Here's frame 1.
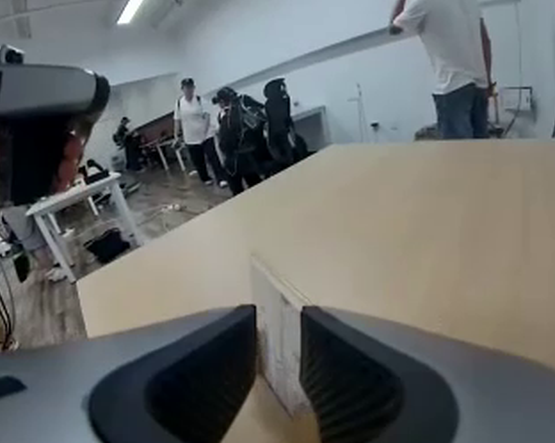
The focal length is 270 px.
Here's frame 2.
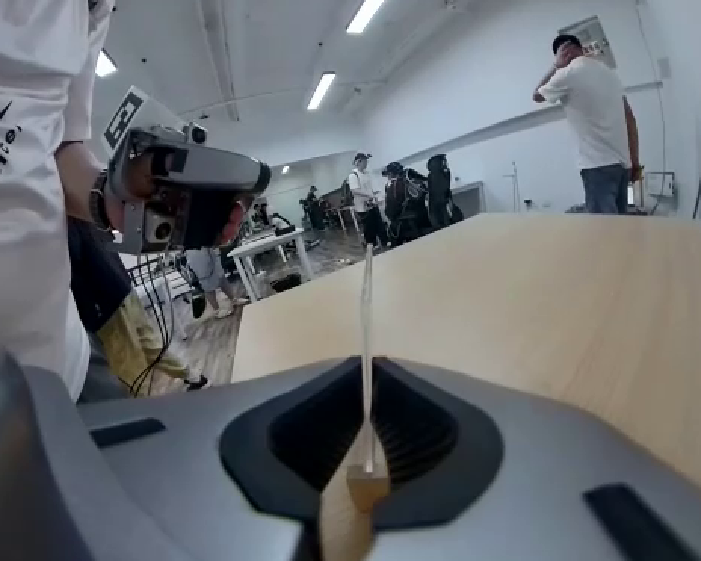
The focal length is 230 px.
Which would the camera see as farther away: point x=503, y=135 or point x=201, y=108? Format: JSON {"value": "point x=201, y=108"}
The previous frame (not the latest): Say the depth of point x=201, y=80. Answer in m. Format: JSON {"value_m": 4.69}
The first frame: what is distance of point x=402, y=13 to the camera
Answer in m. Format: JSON {"value_m": 1.09}
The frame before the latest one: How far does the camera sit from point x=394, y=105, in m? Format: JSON {"value_m": 2.69}
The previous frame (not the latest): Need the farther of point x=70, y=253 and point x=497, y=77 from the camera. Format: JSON {"value": "point x=70, y=253"}
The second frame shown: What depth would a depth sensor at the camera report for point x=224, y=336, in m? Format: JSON {"value_m": 2.27}
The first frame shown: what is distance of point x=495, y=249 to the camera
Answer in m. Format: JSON {"value_m": 0.32}
